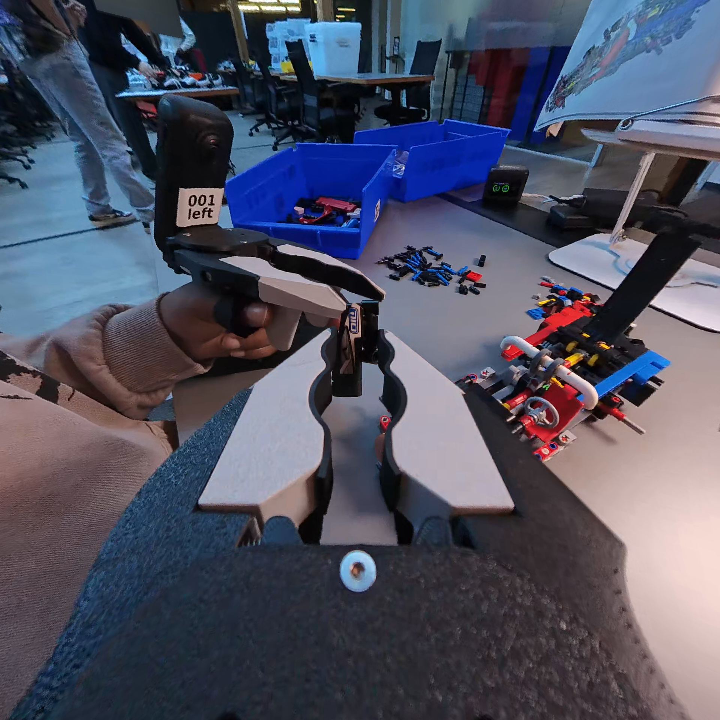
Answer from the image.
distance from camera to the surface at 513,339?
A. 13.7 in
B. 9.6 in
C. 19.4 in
B
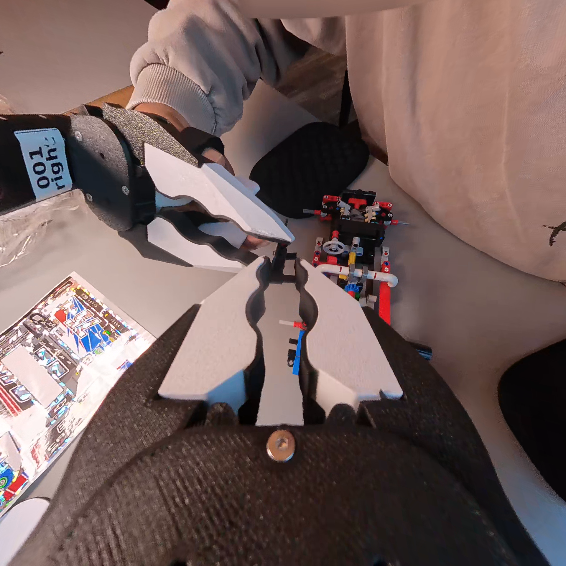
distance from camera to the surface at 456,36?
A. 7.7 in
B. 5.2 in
A
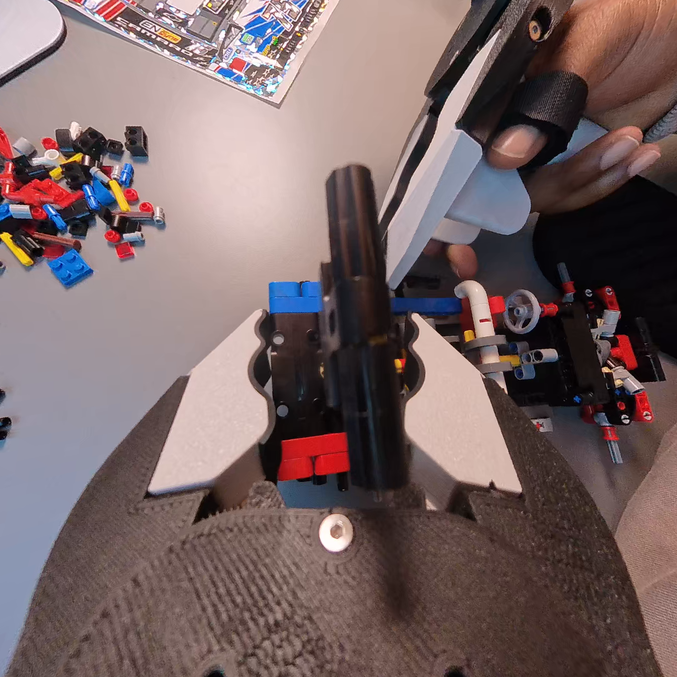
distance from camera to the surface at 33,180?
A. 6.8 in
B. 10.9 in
A
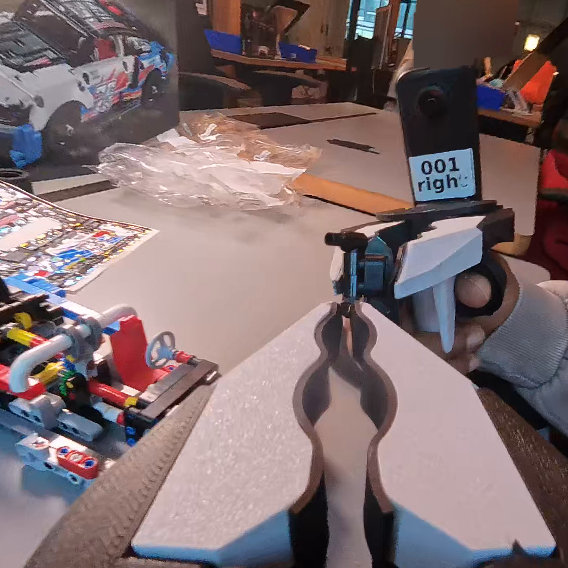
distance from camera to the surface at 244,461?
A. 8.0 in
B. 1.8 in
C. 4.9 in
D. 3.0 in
D
